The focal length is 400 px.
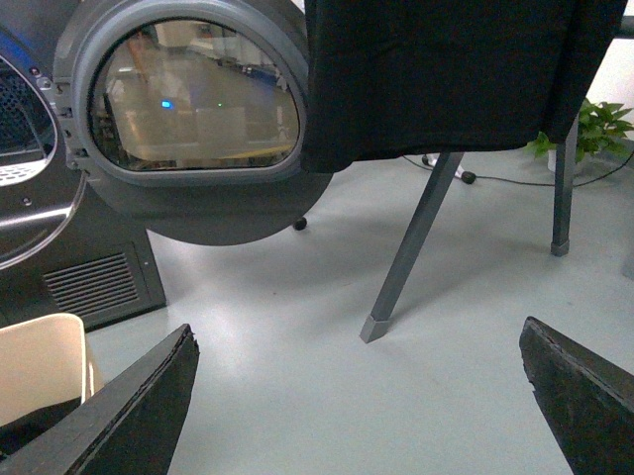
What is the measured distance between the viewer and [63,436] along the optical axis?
0.212 feet

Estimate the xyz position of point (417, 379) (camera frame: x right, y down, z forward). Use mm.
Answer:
(194, 267, 763)

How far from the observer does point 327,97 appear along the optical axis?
1.643 feet

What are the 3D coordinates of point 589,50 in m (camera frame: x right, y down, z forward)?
(0.378, -0.266, 0.542)

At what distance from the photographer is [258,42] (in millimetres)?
528

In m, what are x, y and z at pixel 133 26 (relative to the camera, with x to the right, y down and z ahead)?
(-0.243, -0.285, 0.514)

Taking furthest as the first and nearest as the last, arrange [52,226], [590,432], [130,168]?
[52,226] > [130,168] > [590,432]

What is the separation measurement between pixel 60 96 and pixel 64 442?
652mm

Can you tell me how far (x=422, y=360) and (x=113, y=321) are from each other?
67.6cm

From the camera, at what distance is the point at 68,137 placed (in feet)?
2.021

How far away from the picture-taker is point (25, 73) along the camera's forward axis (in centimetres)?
59.8

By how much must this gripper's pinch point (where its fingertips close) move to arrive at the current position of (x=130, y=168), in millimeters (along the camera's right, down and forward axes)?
(-316, -144, 545)

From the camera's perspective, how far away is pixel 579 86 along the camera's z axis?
0.571m

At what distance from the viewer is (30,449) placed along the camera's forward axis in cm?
6.0

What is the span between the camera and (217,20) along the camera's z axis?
0.509 meters

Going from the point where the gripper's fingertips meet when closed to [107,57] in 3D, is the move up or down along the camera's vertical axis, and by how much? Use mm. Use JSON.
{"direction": "up", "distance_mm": 278}

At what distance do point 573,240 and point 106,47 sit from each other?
1.331 meters

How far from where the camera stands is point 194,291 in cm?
100.8

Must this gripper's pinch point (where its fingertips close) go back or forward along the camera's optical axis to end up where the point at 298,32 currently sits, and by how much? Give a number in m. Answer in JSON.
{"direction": "forward", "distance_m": 0.439}

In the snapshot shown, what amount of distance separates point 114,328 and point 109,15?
655mm

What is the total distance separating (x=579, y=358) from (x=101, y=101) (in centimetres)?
66.0

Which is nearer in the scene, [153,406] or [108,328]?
[153,406]

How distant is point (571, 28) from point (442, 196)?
0.969 ft

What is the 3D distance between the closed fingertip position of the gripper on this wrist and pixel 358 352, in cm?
75.4

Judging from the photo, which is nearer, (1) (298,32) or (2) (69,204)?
(1) (298,32)

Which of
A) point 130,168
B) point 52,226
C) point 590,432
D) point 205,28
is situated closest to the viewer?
point 590,432

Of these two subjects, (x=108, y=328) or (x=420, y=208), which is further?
(x=108, y=328)
